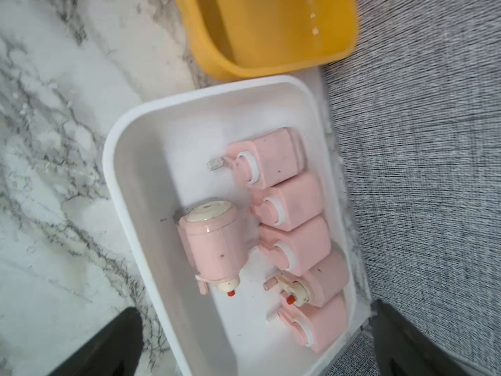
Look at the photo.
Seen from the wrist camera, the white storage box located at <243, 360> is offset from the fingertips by 0.9 inches left.
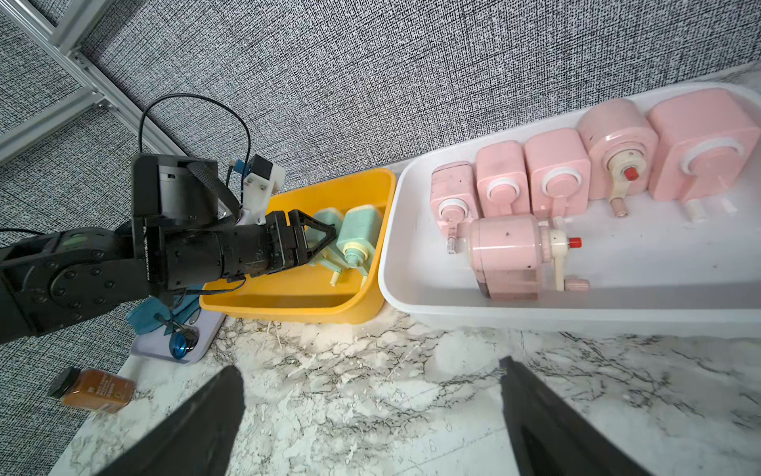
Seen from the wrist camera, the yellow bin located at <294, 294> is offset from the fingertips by 5.5 inches left.
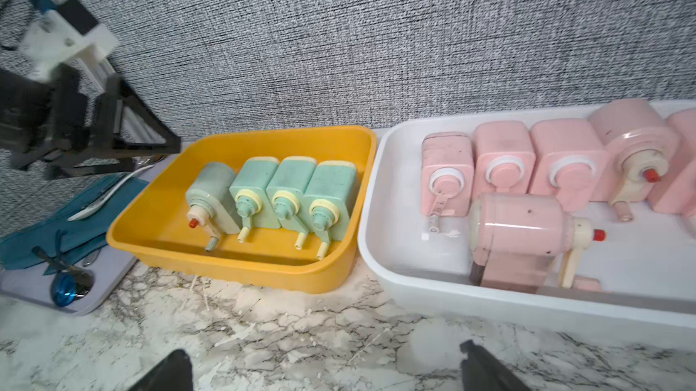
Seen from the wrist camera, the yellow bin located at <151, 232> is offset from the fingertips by 10.8 inches left.
